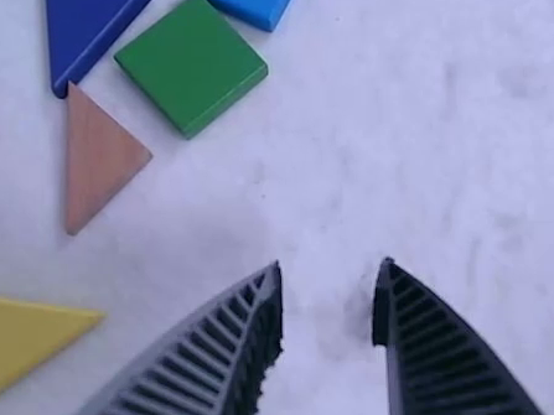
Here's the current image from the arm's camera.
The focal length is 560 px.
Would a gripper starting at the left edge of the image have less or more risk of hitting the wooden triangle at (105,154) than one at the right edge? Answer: More.
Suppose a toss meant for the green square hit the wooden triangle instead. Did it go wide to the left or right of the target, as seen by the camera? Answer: Left.
